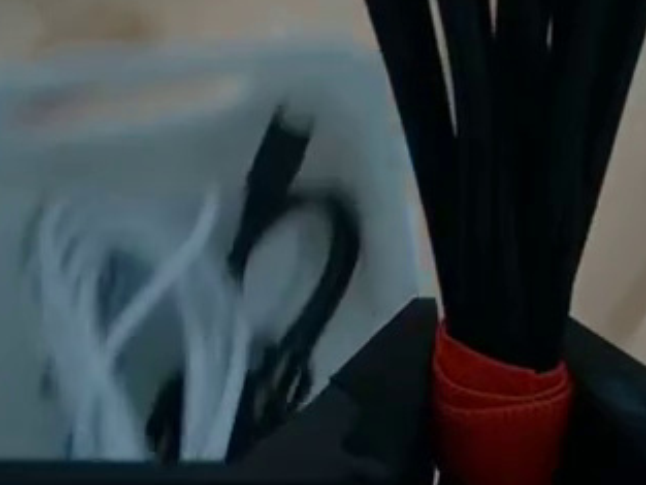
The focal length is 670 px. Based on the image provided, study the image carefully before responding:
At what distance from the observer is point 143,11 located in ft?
0.755

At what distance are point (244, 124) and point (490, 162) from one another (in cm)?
17.3

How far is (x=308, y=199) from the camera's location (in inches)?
9.30

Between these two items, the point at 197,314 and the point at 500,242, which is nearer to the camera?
the point at 500,242

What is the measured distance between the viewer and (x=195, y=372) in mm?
223

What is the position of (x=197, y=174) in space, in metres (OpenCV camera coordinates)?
(-0.040, -0.023, 0.228)

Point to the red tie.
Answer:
[504, 430]

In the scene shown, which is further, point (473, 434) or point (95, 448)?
point (95, 448)

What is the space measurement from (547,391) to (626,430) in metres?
0.012

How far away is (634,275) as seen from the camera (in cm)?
27.1

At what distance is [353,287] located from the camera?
23.6cm

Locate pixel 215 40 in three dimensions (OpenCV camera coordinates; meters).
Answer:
(-0.036, -0.070, 0.235)

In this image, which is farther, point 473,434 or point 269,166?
point 269,166

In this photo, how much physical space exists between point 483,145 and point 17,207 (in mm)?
179

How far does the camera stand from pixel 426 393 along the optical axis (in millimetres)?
74

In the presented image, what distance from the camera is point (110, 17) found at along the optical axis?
0.227m

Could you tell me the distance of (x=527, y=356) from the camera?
0.075 metres

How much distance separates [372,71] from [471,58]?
18.7cm
